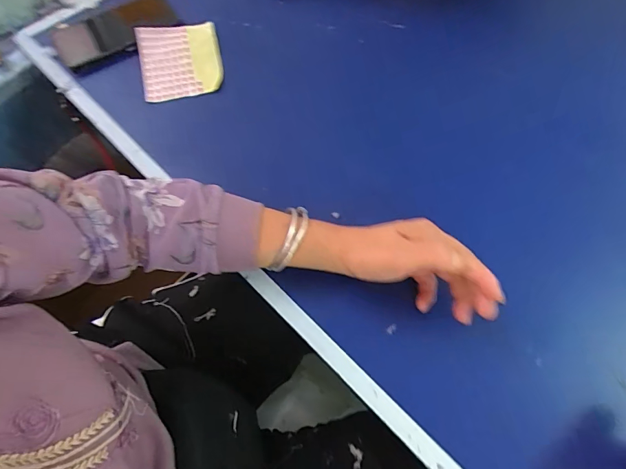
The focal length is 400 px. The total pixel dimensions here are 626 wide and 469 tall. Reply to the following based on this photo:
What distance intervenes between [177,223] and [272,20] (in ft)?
1.23

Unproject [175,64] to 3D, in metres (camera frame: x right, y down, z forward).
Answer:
(-0.181, -0.223, 0.525)

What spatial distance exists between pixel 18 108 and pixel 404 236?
583 millimetres

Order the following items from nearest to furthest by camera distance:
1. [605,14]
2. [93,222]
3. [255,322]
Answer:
[93,222], [255,322], [605,14]

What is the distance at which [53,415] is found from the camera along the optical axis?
0.26m

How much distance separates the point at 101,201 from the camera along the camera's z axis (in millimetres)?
349

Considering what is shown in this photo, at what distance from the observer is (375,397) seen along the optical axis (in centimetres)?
36.7

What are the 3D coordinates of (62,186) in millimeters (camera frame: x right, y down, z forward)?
(-204, -39, 325)

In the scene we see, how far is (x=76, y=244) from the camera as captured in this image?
327mm

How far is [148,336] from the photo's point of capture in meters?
0.49

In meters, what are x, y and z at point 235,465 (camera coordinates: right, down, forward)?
(-0.076, 0.226, 0.391)

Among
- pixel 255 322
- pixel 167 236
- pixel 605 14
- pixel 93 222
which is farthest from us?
pixel 605 14

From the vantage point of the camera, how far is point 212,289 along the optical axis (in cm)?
51.6

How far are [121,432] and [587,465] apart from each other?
1.287ft

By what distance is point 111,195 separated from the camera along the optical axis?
1.164 feet

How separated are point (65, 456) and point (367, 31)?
58.8 cm

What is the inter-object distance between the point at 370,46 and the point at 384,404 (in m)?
0.49

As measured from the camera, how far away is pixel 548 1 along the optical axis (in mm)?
567

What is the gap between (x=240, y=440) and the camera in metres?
0.40

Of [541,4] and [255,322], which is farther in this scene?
[541,4]

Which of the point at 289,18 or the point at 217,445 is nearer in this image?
the point at 217,445

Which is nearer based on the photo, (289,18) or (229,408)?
(229,408)

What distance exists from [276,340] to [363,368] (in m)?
0.16
